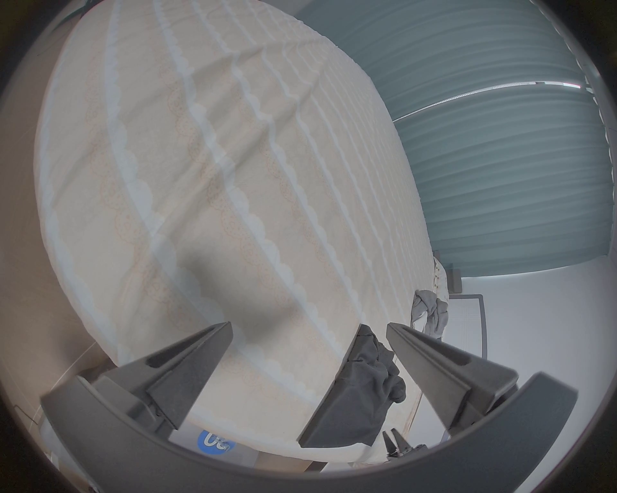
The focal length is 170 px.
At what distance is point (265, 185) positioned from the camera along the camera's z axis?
0.540 feet

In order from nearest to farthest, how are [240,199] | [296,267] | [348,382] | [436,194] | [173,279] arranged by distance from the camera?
[173,279]
[240,199]
[296,267]
[348,382]
[436,194]

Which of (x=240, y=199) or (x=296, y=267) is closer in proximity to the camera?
(x=240, y=199)

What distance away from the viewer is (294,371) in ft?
0.53

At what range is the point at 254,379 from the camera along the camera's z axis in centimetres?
12.9

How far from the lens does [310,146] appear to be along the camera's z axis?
22.3cm

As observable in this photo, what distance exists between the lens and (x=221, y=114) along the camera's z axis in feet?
0.42

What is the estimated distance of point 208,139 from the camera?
4.76 inches

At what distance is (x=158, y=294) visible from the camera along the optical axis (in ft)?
0.29

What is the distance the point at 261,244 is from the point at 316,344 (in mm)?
142

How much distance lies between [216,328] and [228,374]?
7.6 centimetres

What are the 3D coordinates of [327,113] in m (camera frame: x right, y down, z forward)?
(0.039, -0.262, 0.272)

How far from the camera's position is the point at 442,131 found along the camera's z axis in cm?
93.4

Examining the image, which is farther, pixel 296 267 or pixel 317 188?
pixel 317 188

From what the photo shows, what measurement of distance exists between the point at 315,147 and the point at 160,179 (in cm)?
20.9

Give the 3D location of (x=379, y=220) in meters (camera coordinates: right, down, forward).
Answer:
(0.164, -0.060, 0.365)

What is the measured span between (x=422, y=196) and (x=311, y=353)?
1653 millimetres

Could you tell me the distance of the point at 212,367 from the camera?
68 millimetres

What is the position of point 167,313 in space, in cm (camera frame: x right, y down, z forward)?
(-10.0, 4.8, 9.2)

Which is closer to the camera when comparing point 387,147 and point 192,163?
point 192,163

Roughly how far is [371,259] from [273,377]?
0.26 meters

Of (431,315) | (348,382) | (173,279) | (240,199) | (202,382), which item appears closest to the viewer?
(202,382)

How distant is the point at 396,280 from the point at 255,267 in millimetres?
404
